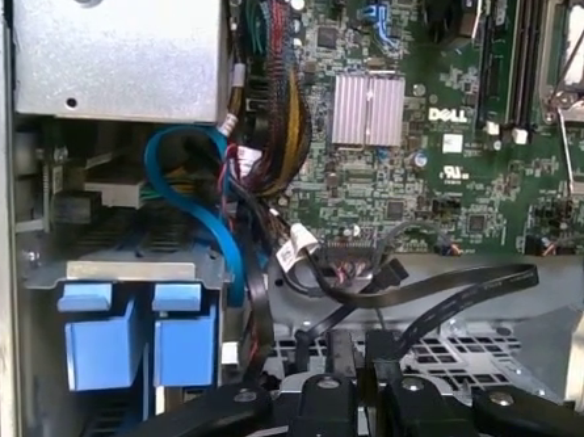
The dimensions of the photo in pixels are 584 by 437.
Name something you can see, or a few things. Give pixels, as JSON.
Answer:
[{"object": "wires", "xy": [410, 290]}]

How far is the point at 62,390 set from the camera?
0.781 ft

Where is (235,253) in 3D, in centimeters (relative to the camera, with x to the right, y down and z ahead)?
(-2.5, 1.6, 23.6)

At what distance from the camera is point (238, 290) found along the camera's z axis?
0.24 m

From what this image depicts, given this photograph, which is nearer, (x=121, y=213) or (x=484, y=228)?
(x=121, y=213)

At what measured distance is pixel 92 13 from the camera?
0.16 meters

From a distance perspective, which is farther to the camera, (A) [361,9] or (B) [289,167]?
(A) [361,9]

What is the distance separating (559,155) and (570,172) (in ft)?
0.11

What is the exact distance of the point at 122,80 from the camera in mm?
165

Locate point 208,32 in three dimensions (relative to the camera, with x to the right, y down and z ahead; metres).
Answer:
(-0.027, -0.060, 0.165)

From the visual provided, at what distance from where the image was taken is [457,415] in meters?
0.10

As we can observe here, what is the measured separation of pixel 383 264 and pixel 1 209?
0.22 metres

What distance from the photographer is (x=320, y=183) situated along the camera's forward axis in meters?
0.33

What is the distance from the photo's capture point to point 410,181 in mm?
333

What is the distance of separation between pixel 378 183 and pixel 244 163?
96 millimetres

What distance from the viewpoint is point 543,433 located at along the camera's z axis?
0.09m

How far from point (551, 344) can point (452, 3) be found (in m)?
0.20
